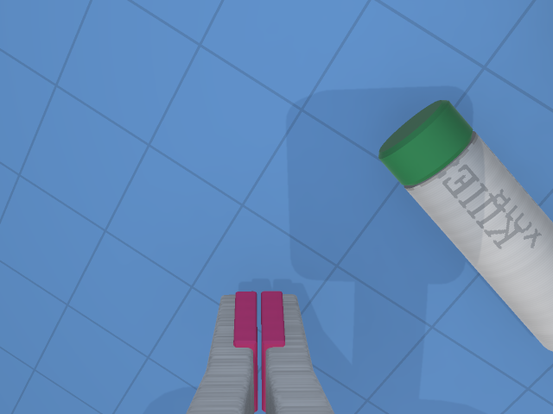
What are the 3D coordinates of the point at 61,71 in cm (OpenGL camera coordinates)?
(-5.5, 3.5, -13.2)

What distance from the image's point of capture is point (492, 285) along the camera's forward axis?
11.5 centimetres

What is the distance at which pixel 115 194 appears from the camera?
0.458ft

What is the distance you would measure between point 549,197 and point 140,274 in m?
0.105

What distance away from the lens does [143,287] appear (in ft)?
0.481

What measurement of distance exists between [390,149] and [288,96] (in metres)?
0.030

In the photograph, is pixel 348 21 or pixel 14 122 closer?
pixel 348 21

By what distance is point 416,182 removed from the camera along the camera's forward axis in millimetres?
108

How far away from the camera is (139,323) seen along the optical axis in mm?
151

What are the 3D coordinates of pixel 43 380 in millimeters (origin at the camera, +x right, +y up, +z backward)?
(-74, -56, -164)

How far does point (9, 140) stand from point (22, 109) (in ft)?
0.033

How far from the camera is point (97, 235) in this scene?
0.474ft

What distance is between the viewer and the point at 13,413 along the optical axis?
0.171 m

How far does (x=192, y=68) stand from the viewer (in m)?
0.126

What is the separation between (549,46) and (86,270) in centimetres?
12.9

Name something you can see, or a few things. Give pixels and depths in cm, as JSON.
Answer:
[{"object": "marker", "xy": [509, 240], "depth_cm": 10.6}]
